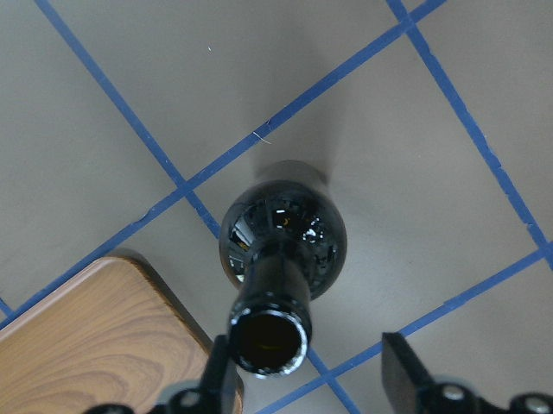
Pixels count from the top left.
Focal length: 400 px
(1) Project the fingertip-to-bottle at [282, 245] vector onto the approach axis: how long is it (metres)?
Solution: 0.034
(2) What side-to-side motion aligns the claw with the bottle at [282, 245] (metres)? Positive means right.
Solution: -0.010
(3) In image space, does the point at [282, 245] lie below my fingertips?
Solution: no
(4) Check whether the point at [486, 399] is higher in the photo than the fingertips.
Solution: no
